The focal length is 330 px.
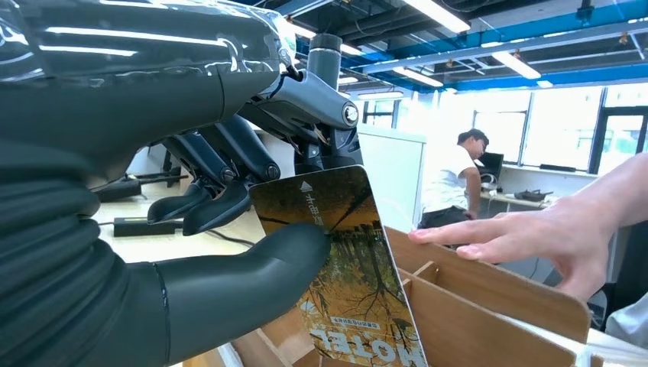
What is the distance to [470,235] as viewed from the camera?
0.24 metres

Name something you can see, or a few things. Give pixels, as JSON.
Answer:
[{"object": "room key", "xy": [344, 267]}]

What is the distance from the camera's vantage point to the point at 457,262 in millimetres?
217
